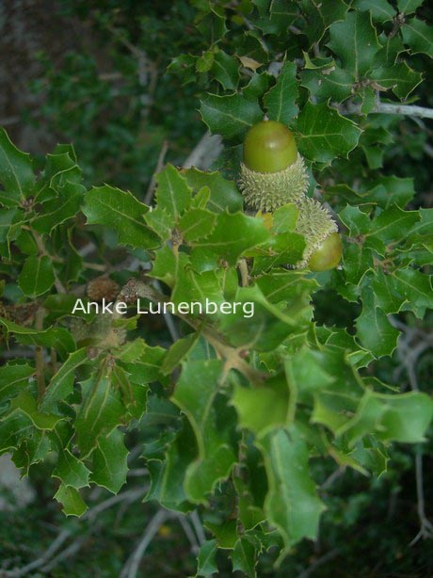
Question: I'd like to know the width of the branch seen at (199,327). I need it in cm. Return JSON.
Answer: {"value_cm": 0.3}

Question: How far into the scene is the branch seen at (199,327), counting from the camera (cm)? Return JSON.
Answer: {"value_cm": 27.9}

